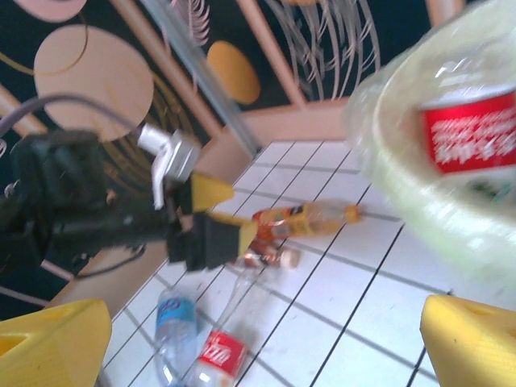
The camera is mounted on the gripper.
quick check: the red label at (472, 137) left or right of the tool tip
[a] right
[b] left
[a] right
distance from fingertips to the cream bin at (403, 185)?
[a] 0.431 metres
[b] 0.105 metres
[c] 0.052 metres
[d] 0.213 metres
[b] 0.105 metres
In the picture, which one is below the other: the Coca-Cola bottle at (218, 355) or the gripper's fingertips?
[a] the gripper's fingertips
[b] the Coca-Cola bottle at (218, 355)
[b] the Coca-Cola bottle at (218, 355)
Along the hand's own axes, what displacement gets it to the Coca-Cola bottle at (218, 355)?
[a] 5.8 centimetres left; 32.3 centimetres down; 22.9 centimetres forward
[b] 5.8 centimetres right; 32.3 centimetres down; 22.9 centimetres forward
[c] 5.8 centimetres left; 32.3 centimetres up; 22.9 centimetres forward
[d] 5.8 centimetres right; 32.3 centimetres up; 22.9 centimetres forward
[a] 5.8 centimetres left; 32.3 centimetres down; 22.9 centimetres forward
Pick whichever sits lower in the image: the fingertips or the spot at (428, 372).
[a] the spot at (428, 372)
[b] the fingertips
[a] the spot at (428, 372)
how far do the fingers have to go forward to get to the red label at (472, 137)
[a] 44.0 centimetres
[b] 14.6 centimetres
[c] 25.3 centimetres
[b] 14.6 centimetres
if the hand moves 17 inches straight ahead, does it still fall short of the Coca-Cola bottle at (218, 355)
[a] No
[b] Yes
[a] No
